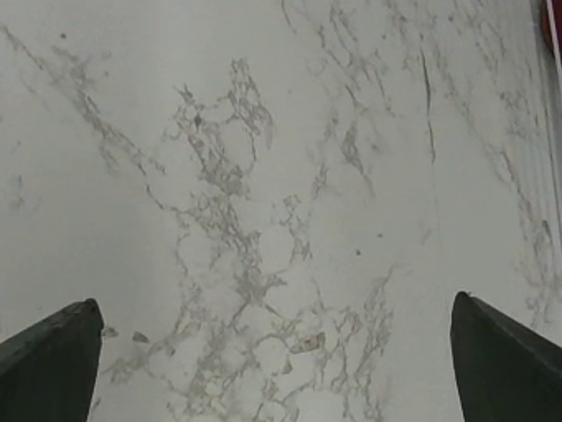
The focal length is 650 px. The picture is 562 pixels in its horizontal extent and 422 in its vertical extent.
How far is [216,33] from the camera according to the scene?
1.371 feet

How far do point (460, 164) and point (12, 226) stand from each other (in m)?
0.32

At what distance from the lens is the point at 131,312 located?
35.3 cm

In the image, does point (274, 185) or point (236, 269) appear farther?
point (274, 185)

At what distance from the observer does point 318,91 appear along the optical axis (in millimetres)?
445

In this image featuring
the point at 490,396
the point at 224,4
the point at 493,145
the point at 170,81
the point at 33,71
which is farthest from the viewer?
the point at 493,145

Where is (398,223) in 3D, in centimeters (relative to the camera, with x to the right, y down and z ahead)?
(8.2, 0.9, 45.1)

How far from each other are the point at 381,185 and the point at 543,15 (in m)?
0.25

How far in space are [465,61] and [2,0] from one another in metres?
0.34

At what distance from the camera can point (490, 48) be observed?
534 millimetres

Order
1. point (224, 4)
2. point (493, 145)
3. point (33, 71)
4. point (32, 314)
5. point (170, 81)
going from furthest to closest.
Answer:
point (493, 145) > point (224, 4) > point (170, 81) > point (33, 71) > point (32, 314)

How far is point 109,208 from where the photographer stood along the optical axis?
36.1 cm

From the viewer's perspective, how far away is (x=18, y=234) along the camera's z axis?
336mm

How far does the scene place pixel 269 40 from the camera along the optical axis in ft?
1.43

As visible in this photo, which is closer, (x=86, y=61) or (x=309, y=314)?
(x=86, y=61)

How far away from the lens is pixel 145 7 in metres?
0.40

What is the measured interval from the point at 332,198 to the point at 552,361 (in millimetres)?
331

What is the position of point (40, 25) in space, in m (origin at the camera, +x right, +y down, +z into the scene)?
(-0.136, -0.104, 0.366)

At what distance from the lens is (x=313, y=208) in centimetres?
42.2

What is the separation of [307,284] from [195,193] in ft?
0.30

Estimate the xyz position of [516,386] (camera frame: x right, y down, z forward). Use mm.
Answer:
(39, 29, 106)

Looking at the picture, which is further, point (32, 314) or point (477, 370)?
point (32, 314)
